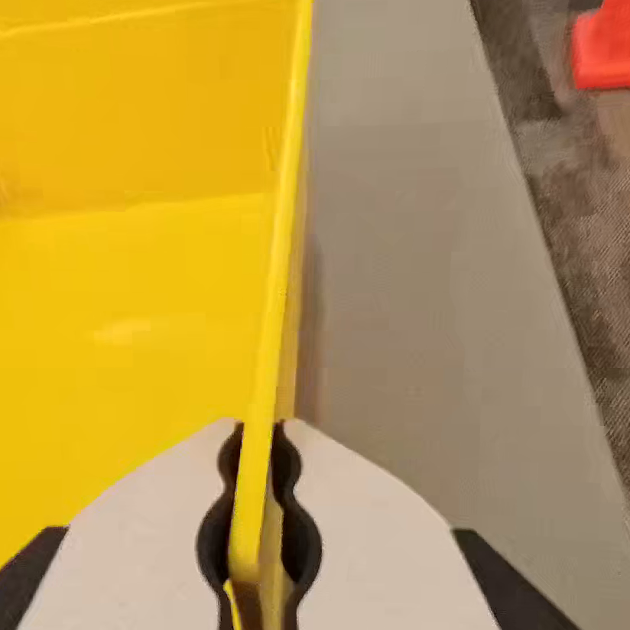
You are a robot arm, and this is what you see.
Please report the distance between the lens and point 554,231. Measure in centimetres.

139.5 cm.

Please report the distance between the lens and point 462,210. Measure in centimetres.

35.6 cm.

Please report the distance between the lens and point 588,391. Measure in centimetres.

26.2 cm.

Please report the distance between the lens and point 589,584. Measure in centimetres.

20.1 cm.

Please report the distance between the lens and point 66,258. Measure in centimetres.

32.5 cm.

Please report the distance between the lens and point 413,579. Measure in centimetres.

8.0 cm.

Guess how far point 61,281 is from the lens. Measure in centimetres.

31.3 cm.

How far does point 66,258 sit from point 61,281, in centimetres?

1.7 cm.

